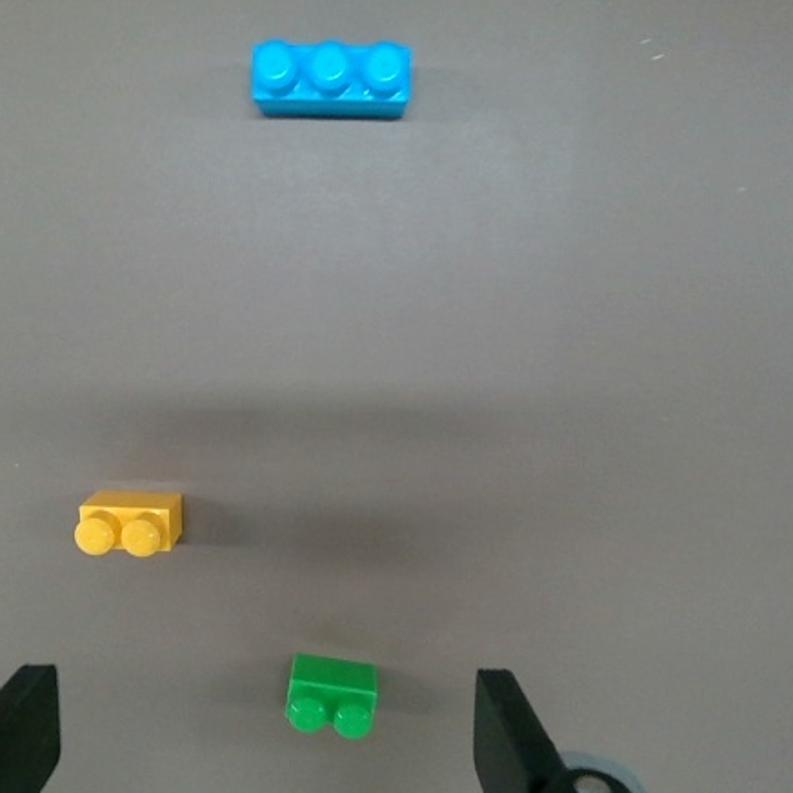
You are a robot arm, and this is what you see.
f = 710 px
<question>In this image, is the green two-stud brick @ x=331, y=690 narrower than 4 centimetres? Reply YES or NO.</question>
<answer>NO</answer>
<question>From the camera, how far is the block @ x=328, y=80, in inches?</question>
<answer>15.9 inches</answer>
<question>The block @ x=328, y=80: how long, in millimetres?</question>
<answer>92 millimetres</answer>
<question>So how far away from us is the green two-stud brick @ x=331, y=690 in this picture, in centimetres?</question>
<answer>49.9 centimetres</answer>
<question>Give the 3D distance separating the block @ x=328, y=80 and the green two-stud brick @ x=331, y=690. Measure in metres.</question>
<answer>0.399 metres</answer>
